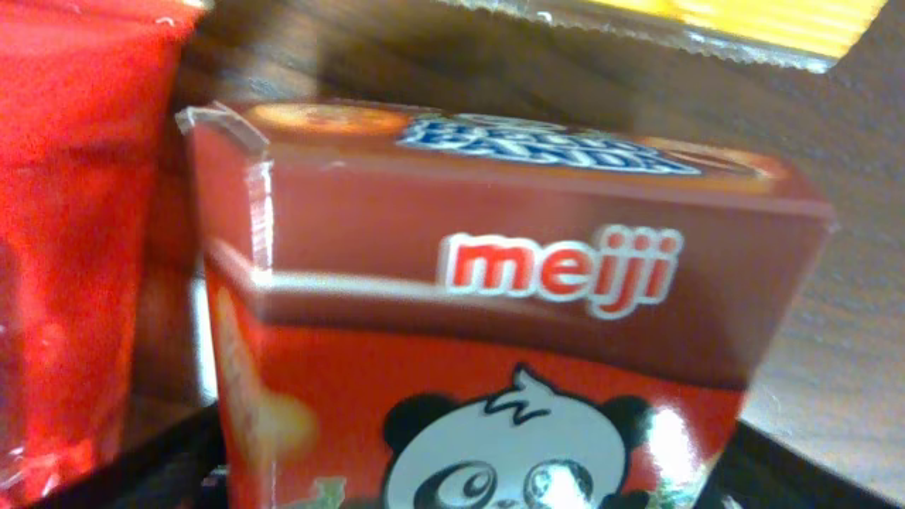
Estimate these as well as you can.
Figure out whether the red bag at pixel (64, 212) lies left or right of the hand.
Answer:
Left.
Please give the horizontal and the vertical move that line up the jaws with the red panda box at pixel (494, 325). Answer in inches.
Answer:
0.2 inches right and 1.7 inches up.
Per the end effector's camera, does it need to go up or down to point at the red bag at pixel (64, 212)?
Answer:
Up.
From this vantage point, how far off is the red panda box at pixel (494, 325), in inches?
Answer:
2.0 inches.
